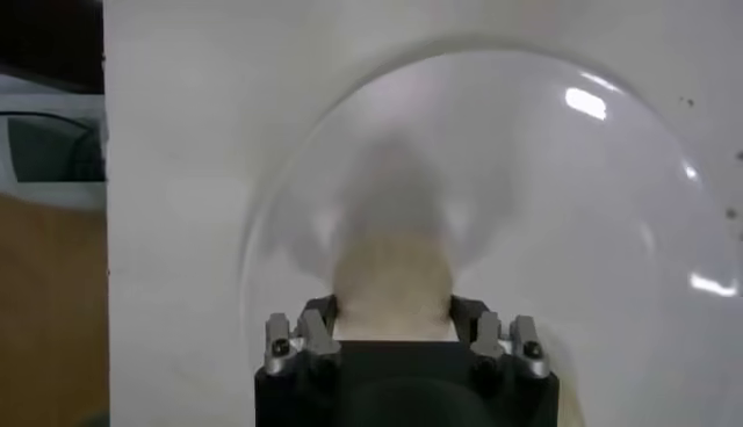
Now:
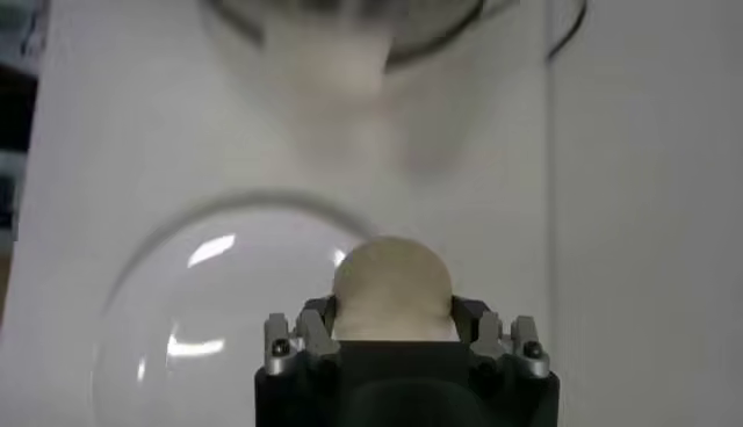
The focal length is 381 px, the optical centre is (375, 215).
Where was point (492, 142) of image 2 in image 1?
out of view
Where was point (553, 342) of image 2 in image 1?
out of view
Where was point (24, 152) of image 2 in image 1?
[104, 92]
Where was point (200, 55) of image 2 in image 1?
out of view
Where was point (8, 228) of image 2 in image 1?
[101, 178]
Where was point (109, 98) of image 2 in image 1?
out of view
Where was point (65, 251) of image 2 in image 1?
[175, 155]
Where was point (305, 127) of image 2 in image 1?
out of view
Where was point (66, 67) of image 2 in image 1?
out of view
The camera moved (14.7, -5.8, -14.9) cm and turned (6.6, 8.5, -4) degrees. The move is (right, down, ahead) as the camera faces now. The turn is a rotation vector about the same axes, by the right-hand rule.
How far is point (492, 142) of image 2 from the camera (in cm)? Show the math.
Match in image 1: out of view, so can't triangulate
Estimated depth ≈ 48.2 cm
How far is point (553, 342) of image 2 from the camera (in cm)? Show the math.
Match in image 1: out of view, so can't triangulate
Estimated depth ≈ 46.9 cm
